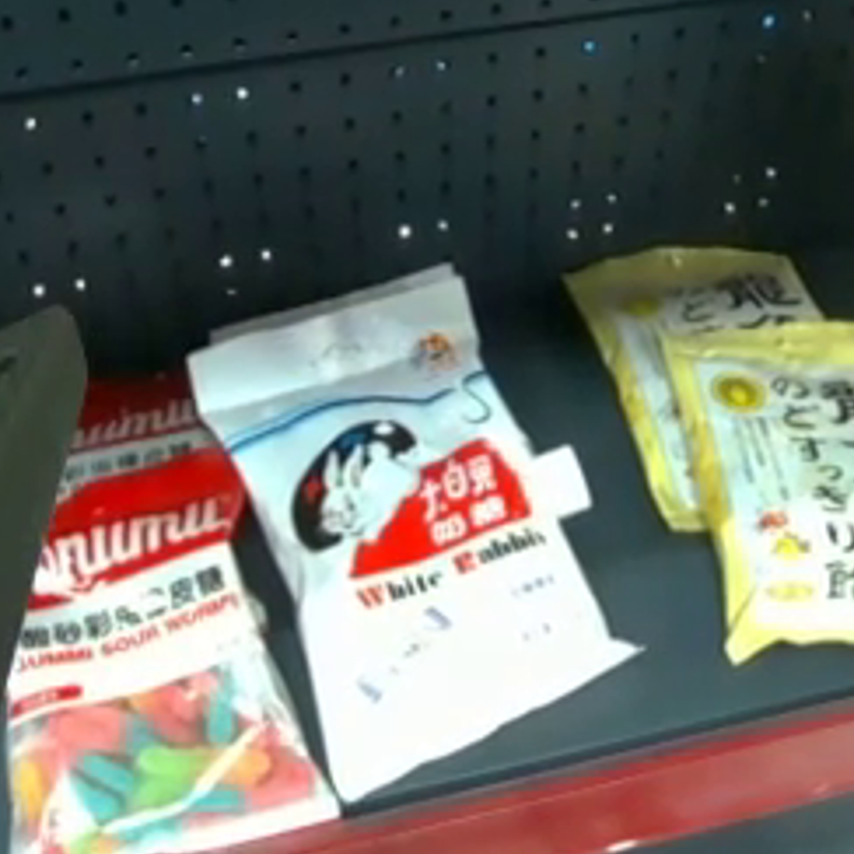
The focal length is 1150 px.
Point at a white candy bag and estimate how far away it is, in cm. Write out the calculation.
Location: (351, 404)
Edges: (298, 324), (491, 728)
Span in pixels = √((491 - 298)² + (728 - 324)²) = 448 px
Real span ≈ 21.2 cm
Depth = focal length · real span / span in pixels = 1150 · 21.2 / 448 = 54.4 cm
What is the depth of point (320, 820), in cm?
46.1
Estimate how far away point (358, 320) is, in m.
0.57
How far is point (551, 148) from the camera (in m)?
0.62
